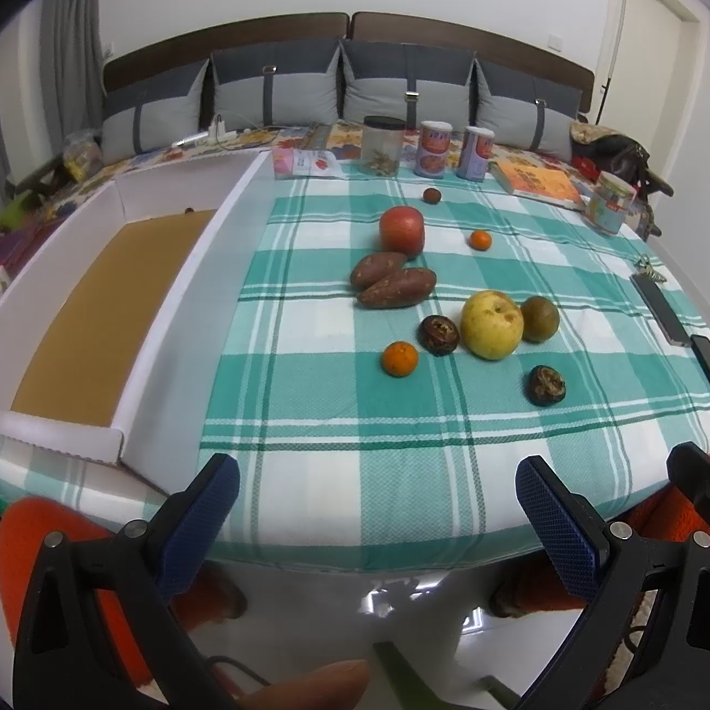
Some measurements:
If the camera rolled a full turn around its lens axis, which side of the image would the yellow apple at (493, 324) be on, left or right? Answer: Right
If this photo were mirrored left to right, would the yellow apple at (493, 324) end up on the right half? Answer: No
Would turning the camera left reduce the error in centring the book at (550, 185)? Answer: No
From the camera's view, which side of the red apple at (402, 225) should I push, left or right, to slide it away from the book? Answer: Right
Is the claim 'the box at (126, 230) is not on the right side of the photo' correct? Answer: Yes
